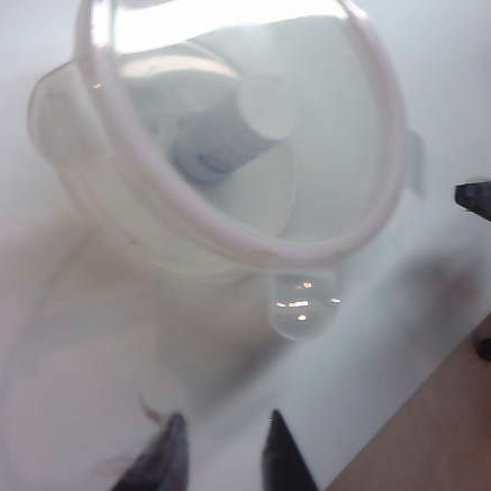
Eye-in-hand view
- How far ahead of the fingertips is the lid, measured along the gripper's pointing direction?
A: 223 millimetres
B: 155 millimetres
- B
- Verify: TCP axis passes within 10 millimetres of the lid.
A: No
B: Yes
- A
